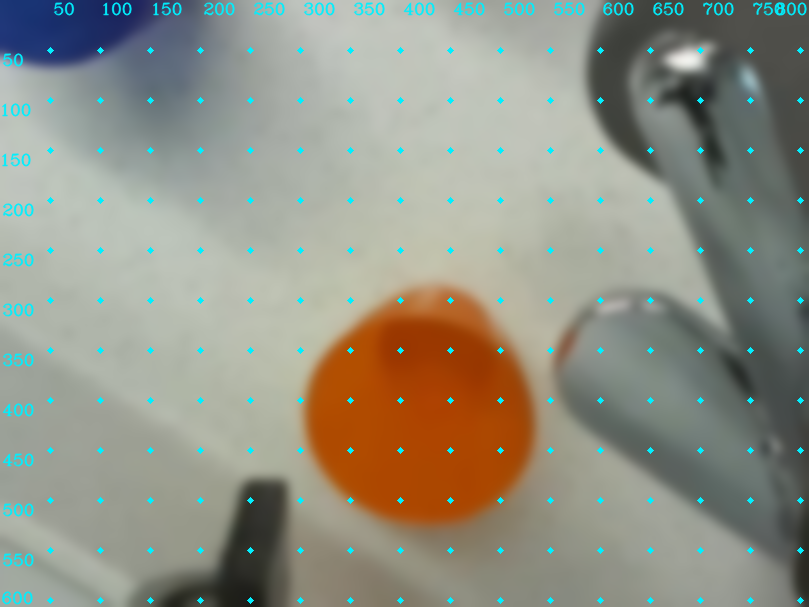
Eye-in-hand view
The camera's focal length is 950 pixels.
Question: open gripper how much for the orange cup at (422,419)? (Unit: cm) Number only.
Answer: 8.0

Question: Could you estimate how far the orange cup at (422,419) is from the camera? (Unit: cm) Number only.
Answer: 37.6

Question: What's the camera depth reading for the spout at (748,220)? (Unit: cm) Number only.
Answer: 22.2

